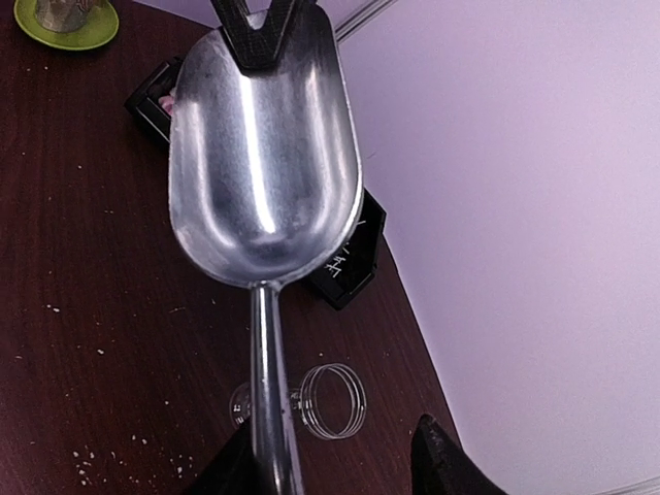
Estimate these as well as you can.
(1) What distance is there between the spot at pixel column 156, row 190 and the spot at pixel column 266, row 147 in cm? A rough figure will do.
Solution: 28 cm
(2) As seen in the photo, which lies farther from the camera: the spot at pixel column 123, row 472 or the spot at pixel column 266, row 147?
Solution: The spot at pixel column 123, row 472
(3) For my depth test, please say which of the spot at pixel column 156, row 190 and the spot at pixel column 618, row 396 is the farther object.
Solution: The spot at pixel column 618, row 396
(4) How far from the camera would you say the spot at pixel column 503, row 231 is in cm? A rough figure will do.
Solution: 58 cm
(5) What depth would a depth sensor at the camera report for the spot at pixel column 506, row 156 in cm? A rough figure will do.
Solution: 57 cm
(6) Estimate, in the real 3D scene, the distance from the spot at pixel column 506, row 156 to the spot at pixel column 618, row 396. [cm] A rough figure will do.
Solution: 50 cm
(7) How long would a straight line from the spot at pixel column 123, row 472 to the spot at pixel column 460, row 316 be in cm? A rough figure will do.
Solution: 60 cm
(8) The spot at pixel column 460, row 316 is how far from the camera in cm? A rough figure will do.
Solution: 64 cm
